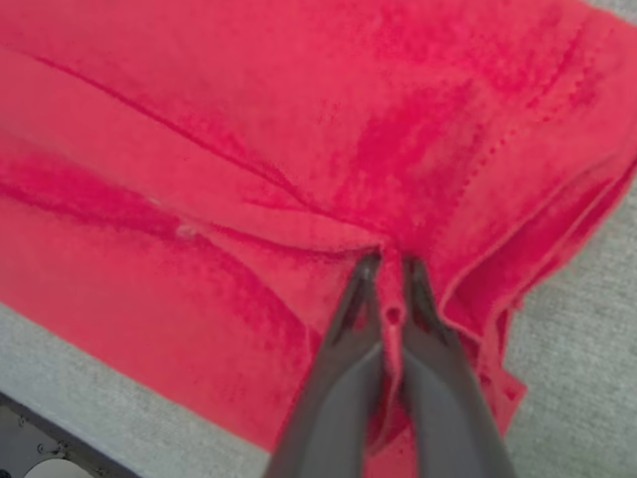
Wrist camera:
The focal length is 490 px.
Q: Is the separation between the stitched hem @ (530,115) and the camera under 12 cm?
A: Yes
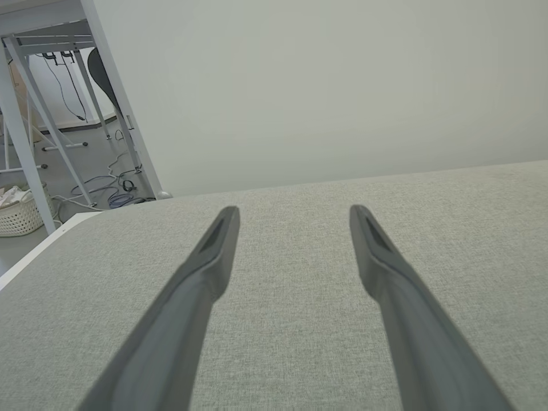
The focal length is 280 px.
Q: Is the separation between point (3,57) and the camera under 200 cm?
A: Yes
